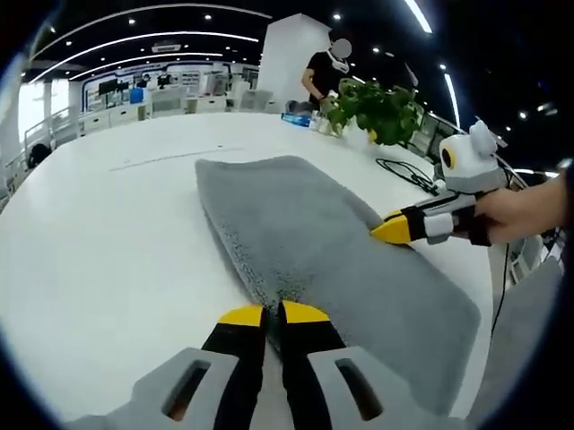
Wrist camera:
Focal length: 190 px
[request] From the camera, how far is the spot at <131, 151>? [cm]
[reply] It's roughly 30.8 cm from the lens.
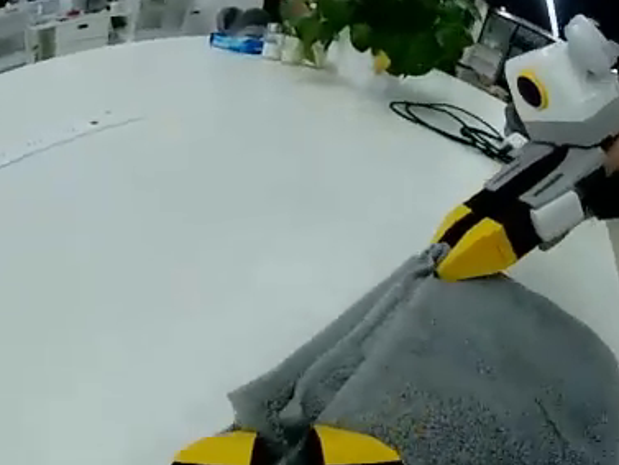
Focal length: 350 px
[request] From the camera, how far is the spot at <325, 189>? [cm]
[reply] It's roughly 29.9 cm from the lens.
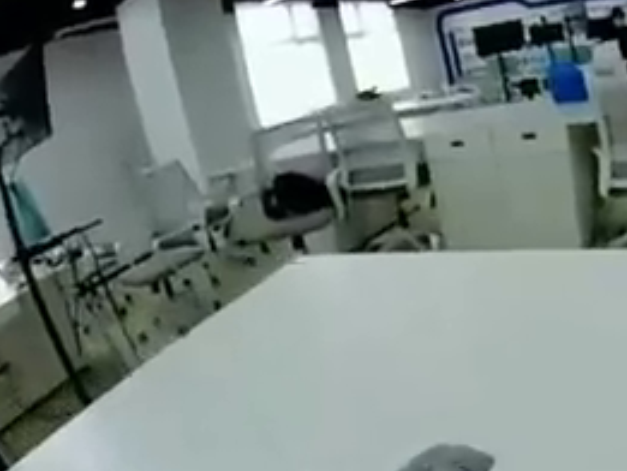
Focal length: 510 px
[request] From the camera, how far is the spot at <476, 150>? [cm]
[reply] It's roughly 253.1 cm from the lens.
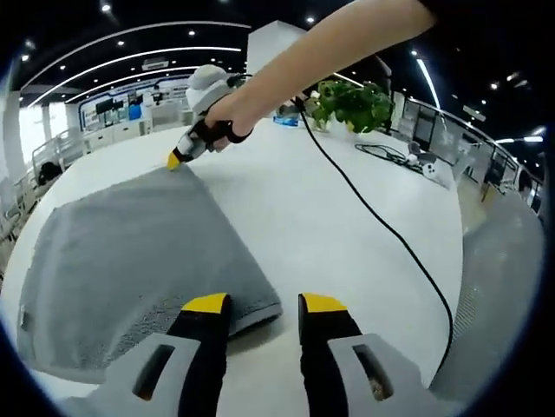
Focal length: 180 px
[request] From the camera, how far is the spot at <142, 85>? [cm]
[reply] It's roughly 386.1 cm from the lens.
